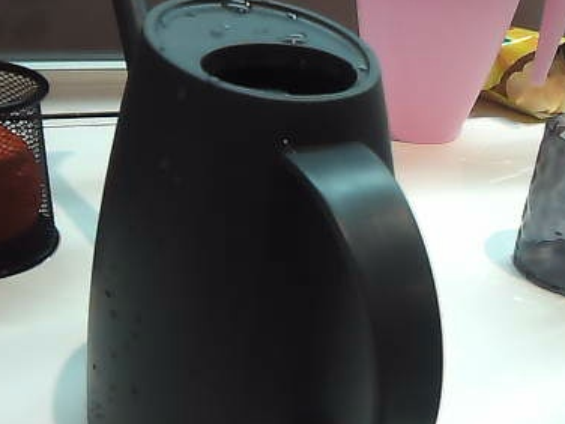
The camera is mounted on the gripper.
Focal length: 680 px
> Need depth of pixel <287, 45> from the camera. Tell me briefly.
243 mm or so.
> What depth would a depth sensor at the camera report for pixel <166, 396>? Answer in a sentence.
Its depth is about 238 mm.
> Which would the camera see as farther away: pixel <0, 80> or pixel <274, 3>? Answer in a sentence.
It would be pixel <0, 80>.
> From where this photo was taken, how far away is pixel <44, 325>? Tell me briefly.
365 mm.
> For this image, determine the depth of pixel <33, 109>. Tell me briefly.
Roughly 392 mm from the viewpoint.
